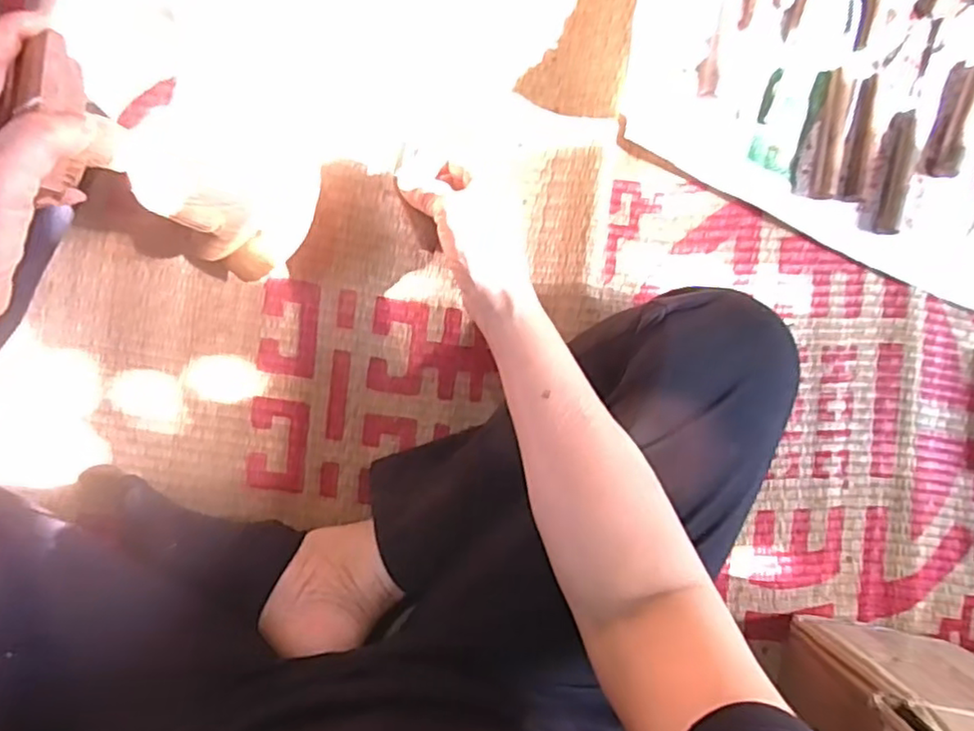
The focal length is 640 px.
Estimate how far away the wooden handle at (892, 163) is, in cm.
54.7
